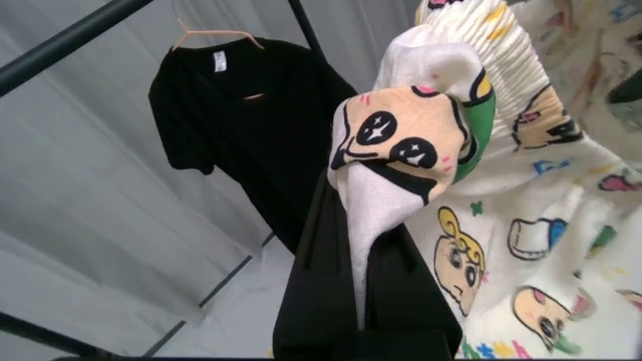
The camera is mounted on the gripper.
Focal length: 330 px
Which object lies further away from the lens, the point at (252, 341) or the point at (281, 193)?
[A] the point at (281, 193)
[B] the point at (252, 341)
B
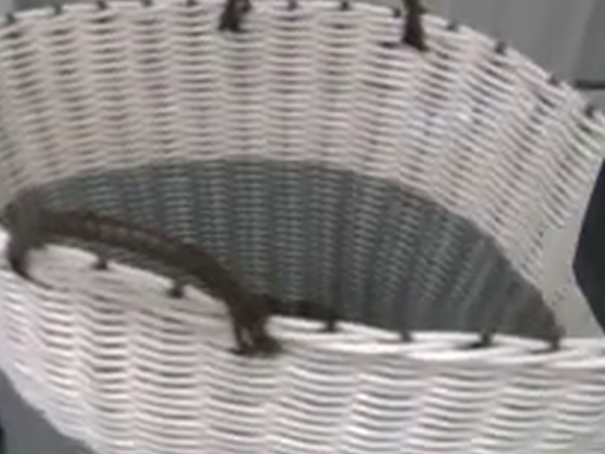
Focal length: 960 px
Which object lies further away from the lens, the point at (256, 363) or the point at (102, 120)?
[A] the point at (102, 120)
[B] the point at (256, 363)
A
